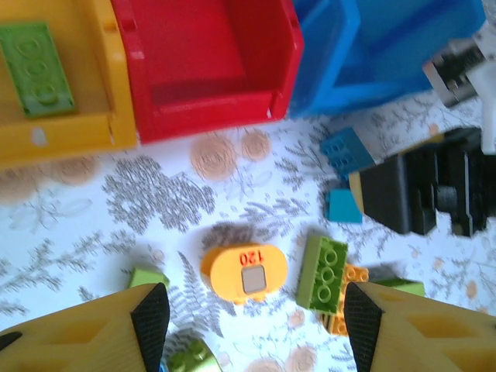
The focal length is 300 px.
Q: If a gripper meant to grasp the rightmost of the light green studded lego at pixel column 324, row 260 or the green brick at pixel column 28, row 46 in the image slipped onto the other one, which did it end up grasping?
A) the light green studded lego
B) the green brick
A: B
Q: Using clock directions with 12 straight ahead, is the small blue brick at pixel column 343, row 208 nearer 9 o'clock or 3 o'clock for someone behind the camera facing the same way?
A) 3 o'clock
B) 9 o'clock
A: A
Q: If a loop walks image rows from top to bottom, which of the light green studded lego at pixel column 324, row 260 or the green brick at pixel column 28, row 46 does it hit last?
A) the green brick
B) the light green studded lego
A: B
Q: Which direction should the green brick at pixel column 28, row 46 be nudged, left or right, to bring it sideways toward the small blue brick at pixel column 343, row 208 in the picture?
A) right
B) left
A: A
